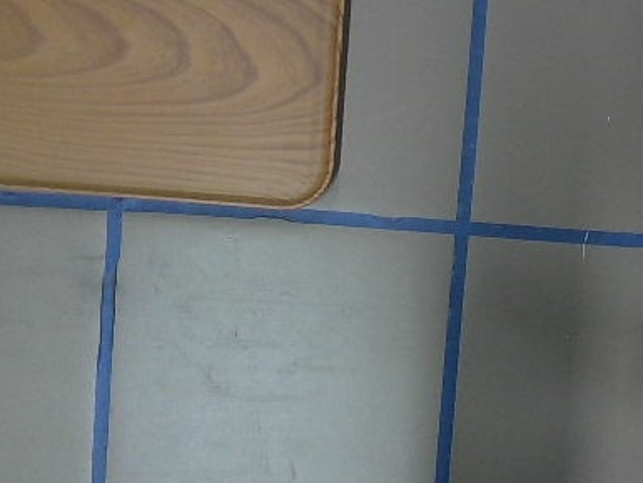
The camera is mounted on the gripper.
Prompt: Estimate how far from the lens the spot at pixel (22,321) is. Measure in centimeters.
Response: 56.0 centimeters

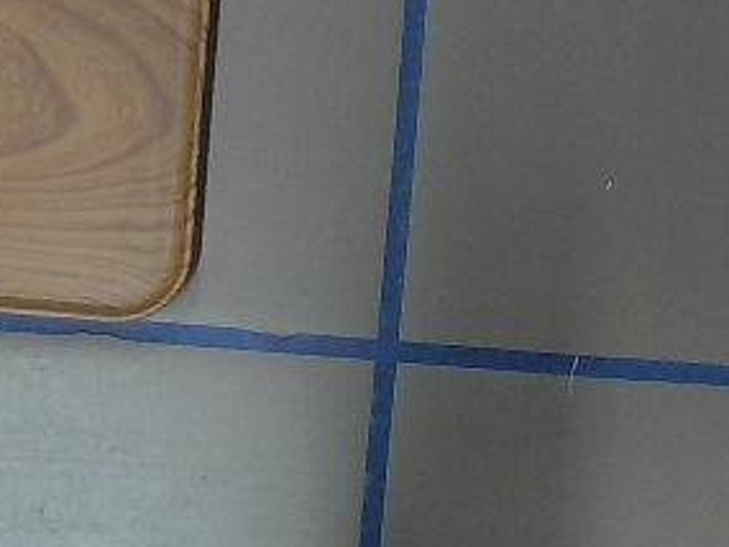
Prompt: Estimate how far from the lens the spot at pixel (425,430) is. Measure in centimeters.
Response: 54.4 centimeters

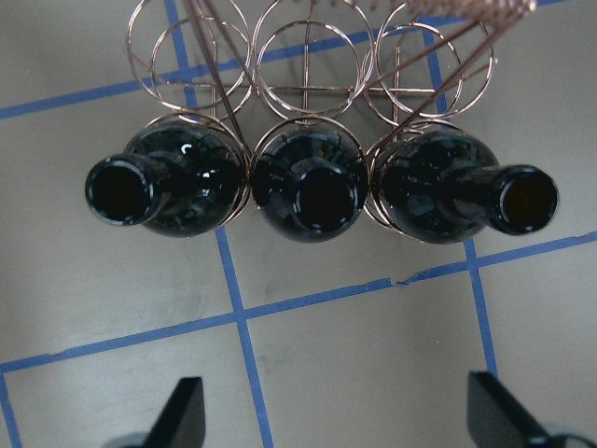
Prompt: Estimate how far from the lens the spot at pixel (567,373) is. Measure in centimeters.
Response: 44.0 centimeters

